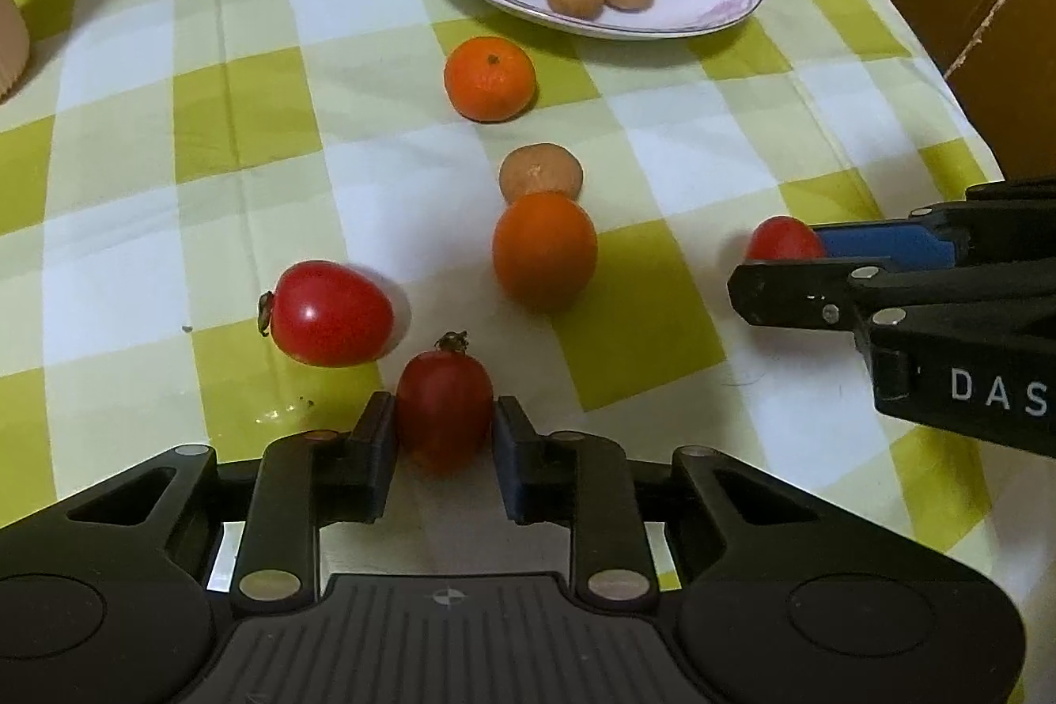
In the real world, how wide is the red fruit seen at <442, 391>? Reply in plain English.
I'd estimate 2.4 cm.
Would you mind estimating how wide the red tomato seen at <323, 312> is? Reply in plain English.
Looks like 3.6 cm.
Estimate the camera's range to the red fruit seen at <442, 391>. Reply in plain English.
Roughly 14.5 cm.
